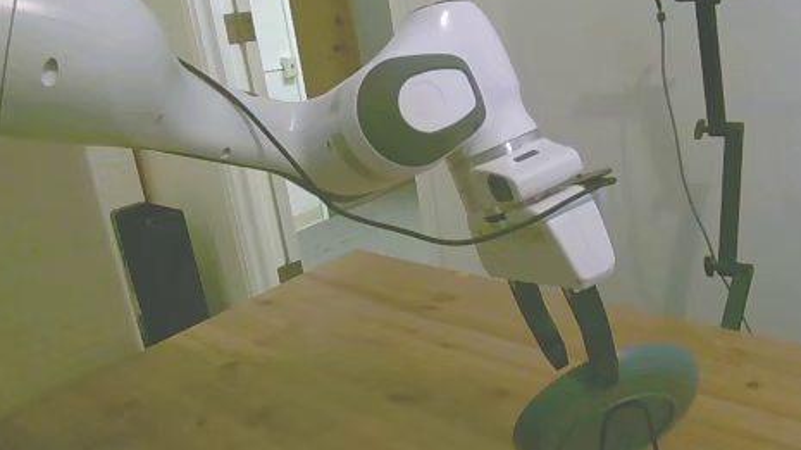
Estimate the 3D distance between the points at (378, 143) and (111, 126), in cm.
17.4
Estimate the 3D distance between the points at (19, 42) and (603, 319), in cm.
44.9
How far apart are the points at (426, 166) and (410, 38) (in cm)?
10.6
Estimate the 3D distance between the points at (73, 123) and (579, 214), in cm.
34.5
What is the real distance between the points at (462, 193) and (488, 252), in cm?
9.9
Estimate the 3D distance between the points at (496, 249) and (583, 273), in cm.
14.2
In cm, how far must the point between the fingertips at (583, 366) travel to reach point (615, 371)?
4.8
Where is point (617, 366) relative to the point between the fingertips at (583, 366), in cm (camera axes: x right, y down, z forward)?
2.1, -1.2, -4.3
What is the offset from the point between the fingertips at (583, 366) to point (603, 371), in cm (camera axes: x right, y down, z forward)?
0.8, -0.9, -4.8
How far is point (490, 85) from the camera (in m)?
0.558
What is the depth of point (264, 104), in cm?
56.6
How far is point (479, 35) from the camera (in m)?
0.564
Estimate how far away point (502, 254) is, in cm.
63.1
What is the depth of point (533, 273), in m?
0.583
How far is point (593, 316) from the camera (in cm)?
55.5
